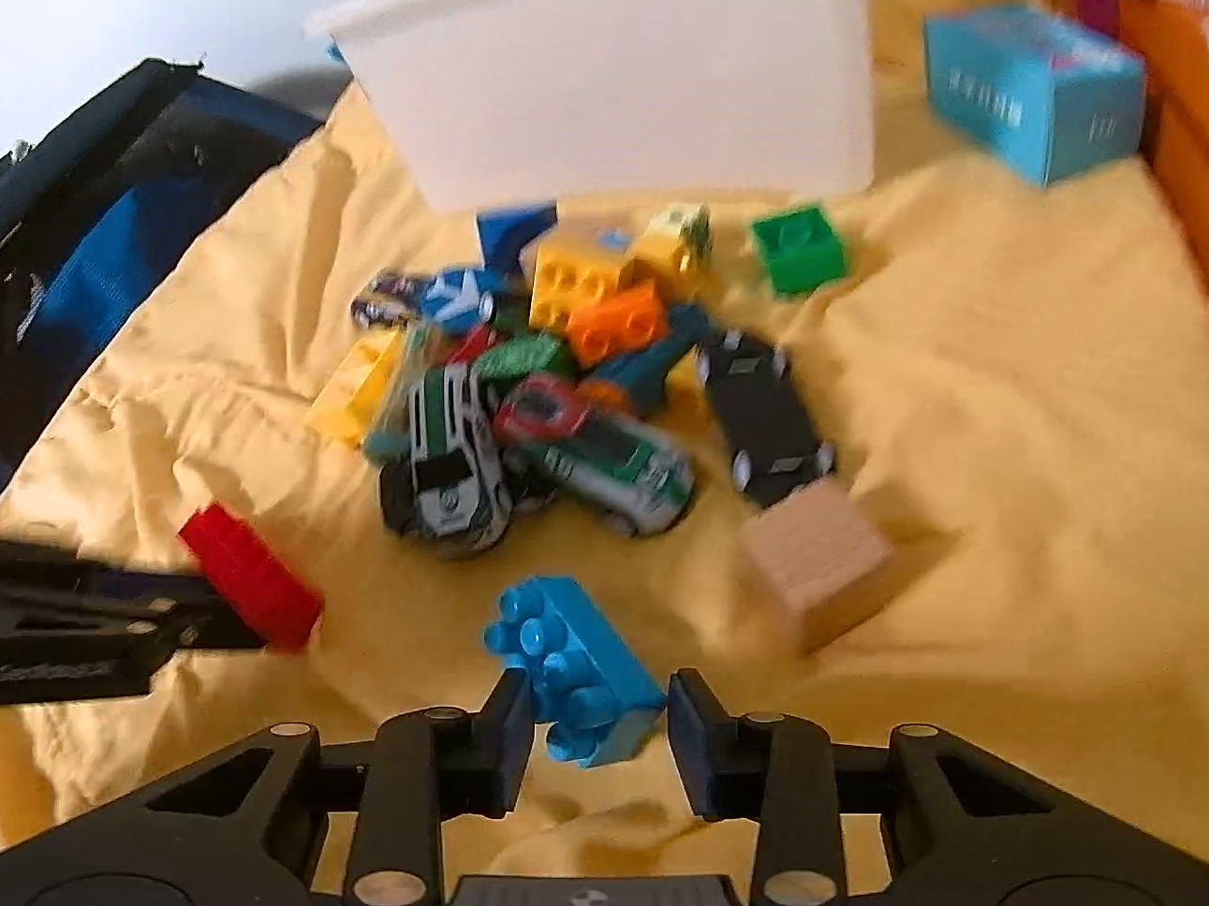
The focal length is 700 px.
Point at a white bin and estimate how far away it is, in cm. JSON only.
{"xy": [627, 63], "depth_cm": 24.8}
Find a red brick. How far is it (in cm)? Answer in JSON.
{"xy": [253, 573], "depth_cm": 21.0}
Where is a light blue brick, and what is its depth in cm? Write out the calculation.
Pixel: (576, 671)
Edge pixels: (522, 582), (628, 760)
Apparent size = √((628 − 522)² + (760 − 582)²) = 207 px
True size ≈ 4.5 cm
Depth = focal length × true size / apparent size = 700 × 4.5 / 207 = 15.2 cm
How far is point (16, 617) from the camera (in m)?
0.14
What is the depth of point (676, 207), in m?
0.27
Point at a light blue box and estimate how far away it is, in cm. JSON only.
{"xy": [1030, 91], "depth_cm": 23.4}
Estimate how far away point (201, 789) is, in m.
0.07
